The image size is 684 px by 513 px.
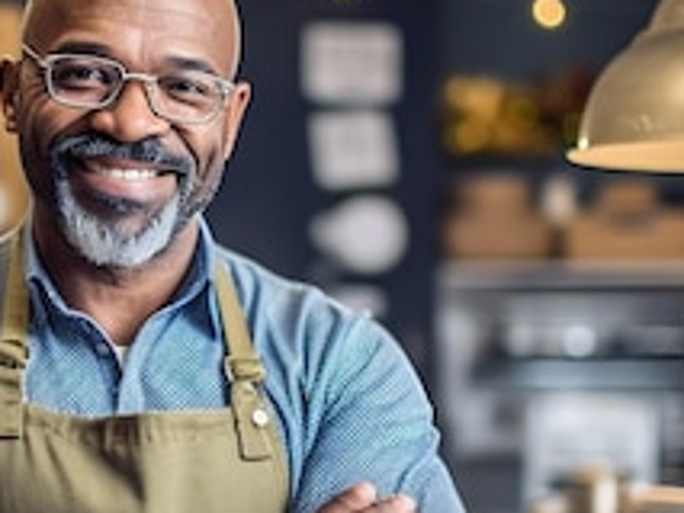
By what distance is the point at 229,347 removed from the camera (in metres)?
2.38

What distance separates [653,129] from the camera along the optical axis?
2.80 m

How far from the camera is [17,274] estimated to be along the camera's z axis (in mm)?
2381

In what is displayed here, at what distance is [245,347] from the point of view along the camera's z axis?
93.5 inches

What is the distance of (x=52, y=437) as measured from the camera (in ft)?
7.47

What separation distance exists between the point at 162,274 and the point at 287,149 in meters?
4.19

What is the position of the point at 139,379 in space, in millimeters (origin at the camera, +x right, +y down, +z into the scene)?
(-232, 142, 2340)

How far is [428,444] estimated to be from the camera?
244cm

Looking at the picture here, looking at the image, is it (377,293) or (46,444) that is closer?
(46,444)

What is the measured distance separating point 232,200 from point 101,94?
4129mm

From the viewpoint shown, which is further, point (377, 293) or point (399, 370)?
point (377, 293)

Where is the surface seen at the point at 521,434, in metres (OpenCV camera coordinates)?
(0.70, 0.70, 8.07)

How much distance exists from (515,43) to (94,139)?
6.45 metres

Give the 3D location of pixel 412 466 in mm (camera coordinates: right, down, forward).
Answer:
(82, 244, 2391)

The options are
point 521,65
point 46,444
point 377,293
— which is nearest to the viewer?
point 46,444

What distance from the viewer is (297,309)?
8.03ft

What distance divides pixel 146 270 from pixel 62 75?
0.86 ft

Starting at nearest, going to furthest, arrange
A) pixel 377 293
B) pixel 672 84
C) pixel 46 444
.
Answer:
1. pixel 46 444
2. pixel 672 84
3. pixel 377 293

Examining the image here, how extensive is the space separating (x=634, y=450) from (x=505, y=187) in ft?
3.74

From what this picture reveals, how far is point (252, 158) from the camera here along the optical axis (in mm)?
6466

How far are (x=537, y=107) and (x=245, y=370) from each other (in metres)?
5.54

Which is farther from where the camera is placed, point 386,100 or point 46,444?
point 386,100

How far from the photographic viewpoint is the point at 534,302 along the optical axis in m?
8.05
